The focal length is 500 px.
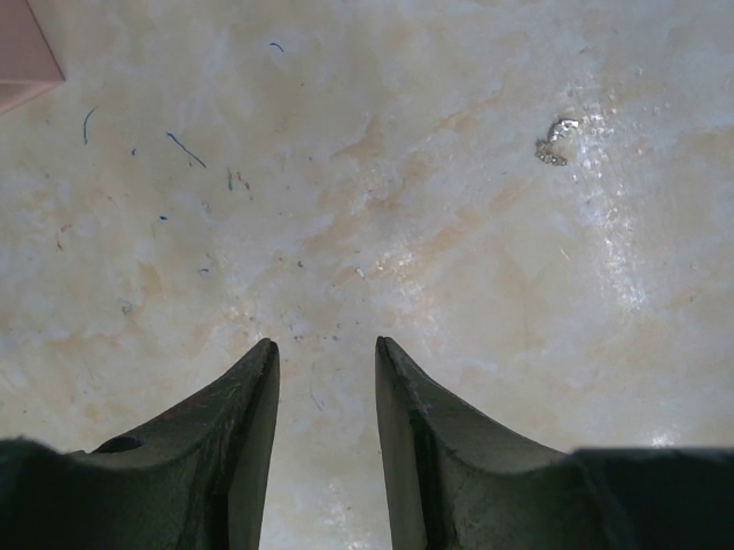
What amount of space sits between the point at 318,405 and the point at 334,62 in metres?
0.176

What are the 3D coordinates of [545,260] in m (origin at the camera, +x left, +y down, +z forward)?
(-0.079, -0.006, 0.226)

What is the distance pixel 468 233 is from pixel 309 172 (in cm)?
7.8

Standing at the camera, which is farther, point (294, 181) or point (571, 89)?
point (294, 181)

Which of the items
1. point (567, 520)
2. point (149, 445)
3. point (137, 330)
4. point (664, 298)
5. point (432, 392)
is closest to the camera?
point (567, 520)

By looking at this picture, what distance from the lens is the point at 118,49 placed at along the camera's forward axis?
22.5 cm

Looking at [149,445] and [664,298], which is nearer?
[149,445]

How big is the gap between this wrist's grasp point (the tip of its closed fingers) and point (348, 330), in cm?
10.7

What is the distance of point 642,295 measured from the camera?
0.224m

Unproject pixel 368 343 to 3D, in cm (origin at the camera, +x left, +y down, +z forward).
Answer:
(0.0, 3.5, 25.6)

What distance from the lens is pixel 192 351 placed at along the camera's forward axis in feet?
0.909

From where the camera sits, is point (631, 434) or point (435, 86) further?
point (631, 434)

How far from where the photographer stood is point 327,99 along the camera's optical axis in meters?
0.218

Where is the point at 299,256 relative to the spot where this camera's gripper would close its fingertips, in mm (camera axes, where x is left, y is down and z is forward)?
(21, -31, 97)

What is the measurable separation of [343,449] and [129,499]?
0.251 m

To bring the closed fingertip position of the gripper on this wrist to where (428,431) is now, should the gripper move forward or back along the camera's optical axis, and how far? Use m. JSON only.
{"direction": "back", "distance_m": 0.069}

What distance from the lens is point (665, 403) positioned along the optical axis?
0.788ft

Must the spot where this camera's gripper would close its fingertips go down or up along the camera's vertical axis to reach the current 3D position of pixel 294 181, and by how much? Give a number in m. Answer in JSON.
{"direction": "up", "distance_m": 0.066}

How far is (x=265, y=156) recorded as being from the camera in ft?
0.758

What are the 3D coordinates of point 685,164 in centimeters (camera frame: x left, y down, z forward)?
(-12.7, -4.4, 20.4)

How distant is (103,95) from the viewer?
23.4 centimetres

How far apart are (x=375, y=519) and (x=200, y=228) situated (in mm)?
199

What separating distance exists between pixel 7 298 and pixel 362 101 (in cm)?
24.6

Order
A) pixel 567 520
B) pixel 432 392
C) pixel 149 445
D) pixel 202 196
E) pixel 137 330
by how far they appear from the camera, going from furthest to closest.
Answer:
pixel 137 330 > pixel 202 196 > pixel 432 392 > pixel 149 445 > pixel 567 520

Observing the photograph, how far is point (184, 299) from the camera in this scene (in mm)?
266

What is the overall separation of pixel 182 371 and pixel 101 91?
156mm

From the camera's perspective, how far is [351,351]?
0.851 feet
